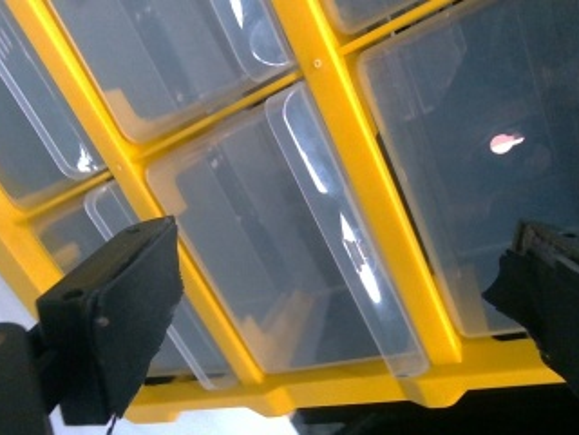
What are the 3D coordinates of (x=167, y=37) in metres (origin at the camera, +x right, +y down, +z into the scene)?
(-0.042, -0.062, 0.137)

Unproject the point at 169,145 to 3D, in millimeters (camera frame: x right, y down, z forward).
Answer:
(-47, -28, 156)

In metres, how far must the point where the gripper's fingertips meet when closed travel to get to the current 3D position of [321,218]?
0.023

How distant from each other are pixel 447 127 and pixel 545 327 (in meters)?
0.066

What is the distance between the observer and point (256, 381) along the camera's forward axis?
192 mm

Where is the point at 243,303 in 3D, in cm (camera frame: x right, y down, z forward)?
(-2.0, 3.8, 17.7)

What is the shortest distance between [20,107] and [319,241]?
14.5cm

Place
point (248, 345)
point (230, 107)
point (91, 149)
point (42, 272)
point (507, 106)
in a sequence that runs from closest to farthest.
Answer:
point (507, 106) → point (230, 107) → point (91, 149) → point (248, 345) → point (42, 272)

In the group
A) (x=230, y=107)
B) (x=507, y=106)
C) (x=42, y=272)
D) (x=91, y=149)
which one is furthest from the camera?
(x=42, y=272)

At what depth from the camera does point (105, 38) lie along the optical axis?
14.6 centimetres

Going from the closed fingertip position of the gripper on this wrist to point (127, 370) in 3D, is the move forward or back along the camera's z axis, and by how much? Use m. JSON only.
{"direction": "back", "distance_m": 0.039}

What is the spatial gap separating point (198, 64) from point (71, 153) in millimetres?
71

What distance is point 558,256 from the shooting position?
0.075 meters

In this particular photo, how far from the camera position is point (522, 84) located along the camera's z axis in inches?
4.30

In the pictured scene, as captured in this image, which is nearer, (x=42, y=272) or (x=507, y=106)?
(x=507, y=106)

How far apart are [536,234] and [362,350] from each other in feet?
0.324

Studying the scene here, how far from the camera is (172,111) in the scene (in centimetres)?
14.9

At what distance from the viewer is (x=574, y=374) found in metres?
0.072

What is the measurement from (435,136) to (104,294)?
0.339 ft

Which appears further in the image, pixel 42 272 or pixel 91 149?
pixel 42 272

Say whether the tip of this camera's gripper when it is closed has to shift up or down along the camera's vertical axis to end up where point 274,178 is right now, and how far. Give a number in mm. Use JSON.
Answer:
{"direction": "up", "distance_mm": 21}

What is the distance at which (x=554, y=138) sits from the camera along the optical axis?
0.367ft

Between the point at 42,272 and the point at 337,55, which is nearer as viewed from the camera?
the point at 337,55

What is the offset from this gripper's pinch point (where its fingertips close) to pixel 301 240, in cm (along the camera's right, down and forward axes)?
(-0.8, 0.2, 3.9)

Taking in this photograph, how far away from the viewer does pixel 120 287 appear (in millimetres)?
70

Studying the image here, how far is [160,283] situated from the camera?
0.284 feet
